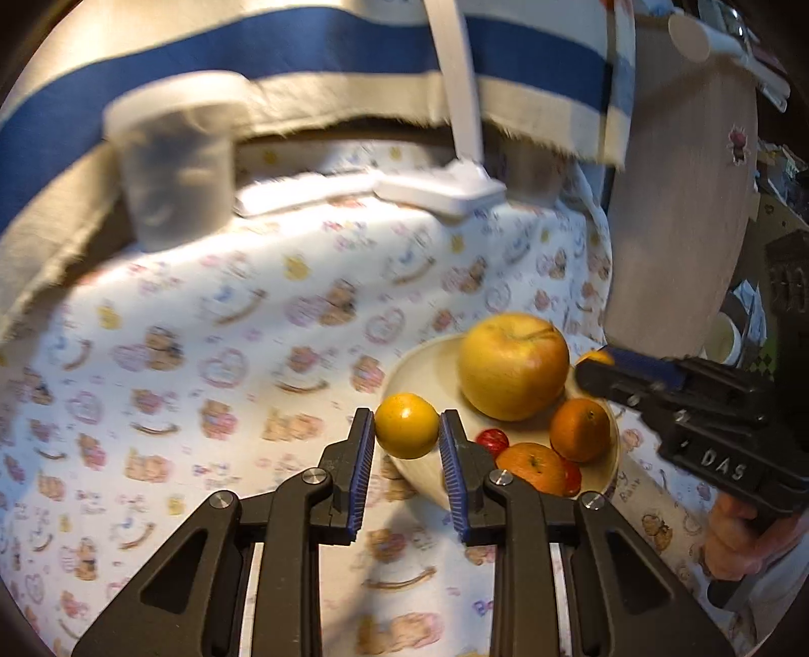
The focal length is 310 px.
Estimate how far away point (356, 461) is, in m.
0.09
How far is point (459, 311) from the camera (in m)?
0.29
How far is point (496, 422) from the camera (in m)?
0.23
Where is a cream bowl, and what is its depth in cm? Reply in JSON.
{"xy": [419, 364], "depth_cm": 26.9}
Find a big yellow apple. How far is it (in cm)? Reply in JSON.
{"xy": [513, 367], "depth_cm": 19.6}
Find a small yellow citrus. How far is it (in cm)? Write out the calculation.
Pixel: (405, 426)
Endpoints: (406, 392), (406, 459)
Size in pixels = 459 - 392 = 67 px
Actual size: about 2.7 cm
Distance from the camera = focal length * actual size / size in pixels = 310 * 2.7 / 67 = 12.5 cm
